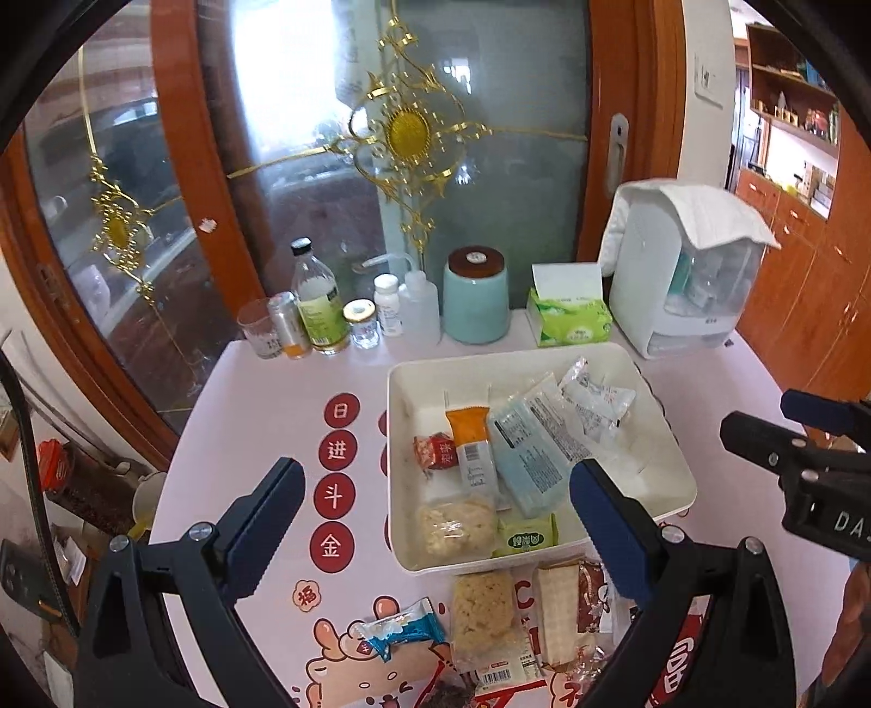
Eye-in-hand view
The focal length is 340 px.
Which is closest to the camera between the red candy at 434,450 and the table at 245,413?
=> red candy
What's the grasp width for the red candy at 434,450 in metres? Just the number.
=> 0.048
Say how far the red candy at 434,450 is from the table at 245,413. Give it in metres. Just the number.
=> 0.320
